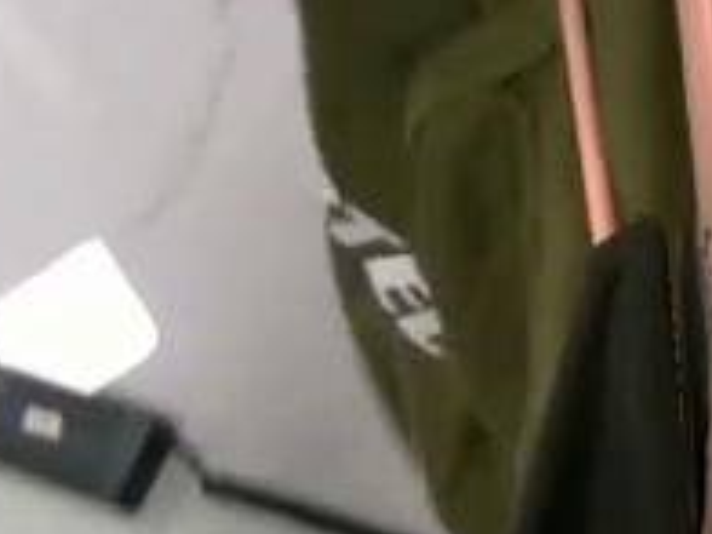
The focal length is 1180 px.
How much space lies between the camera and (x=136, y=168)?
4.603 ft

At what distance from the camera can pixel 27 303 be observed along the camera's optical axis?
1.346 m

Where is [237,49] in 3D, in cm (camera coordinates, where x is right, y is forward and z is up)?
(-13.3, 145.2, 25.8)

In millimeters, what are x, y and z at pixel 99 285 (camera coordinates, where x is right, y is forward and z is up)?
(-267, 1338, -19)

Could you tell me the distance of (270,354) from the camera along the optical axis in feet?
4.091

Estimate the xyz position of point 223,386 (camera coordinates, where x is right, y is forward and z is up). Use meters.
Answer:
(-0.129, 1.244, -0.121)

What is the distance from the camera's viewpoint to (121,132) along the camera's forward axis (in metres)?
1.432

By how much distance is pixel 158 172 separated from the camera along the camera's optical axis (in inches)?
54.85

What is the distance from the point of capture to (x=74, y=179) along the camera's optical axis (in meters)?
1.414

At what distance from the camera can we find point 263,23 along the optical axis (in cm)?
146.1

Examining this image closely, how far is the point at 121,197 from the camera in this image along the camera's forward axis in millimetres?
1388

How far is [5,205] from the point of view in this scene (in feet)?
4.654
